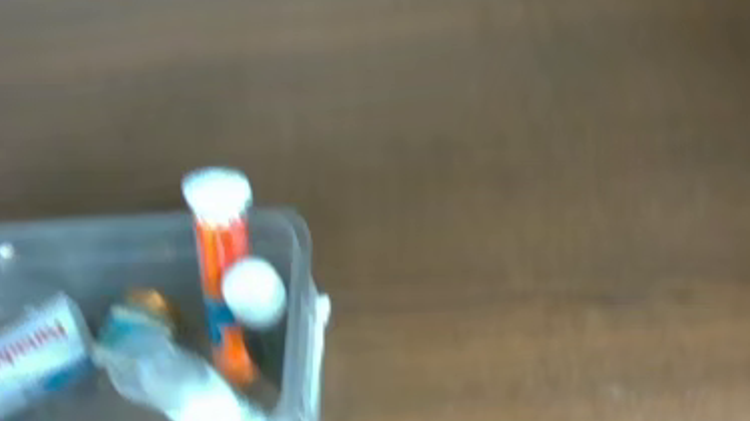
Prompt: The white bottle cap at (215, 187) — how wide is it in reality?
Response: 3.5 cm

